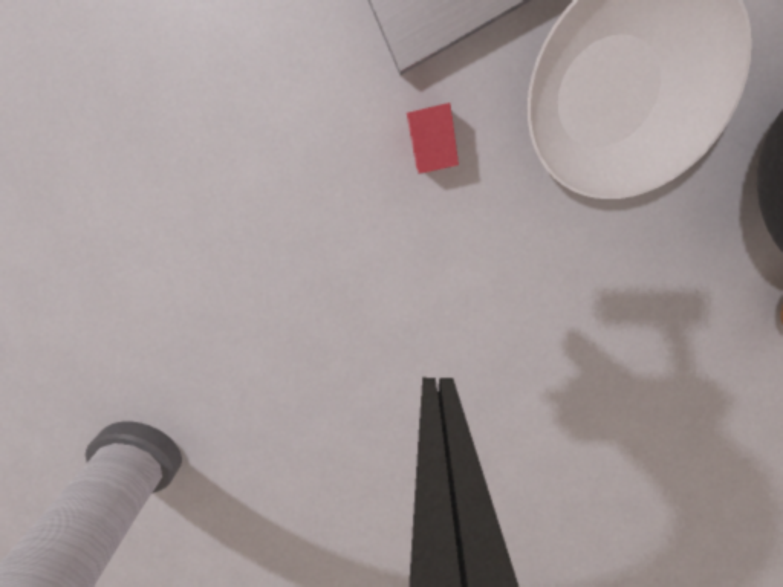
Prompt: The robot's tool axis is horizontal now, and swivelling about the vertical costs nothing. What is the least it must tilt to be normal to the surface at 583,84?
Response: 90°

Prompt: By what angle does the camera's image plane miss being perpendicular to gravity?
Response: 25°

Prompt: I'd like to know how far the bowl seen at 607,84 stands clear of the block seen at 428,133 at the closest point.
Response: 4.6 centimeters

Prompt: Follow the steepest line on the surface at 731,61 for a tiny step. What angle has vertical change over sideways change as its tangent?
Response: 61°

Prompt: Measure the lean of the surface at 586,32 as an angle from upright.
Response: 51°

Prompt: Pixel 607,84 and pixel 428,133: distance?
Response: 13.0 centimeters

